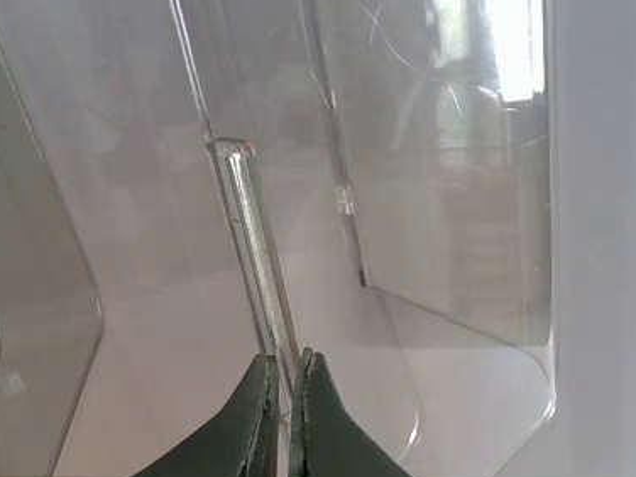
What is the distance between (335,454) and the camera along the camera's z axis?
8.7 cm

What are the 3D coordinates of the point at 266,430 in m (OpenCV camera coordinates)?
(-0.008, 0.029, 0.098)

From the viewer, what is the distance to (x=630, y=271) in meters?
0.534

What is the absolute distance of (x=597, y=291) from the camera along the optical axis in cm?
53.7

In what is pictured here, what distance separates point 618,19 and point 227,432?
439 mm

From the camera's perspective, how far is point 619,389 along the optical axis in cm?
59.2

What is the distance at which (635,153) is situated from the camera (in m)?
0.486

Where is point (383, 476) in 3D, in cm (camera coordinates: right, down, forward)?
(0.8, 2.9, 8.0)

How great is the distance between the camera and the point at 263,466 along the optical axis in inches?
3.38

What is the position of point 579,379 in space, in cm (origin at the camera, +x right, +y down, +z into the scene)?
(23.1, 12.5, 57.7)

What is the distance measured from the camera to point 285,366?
13.6cm

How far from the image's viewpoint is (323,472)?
0.080m

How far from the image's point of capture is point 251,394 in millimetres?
113
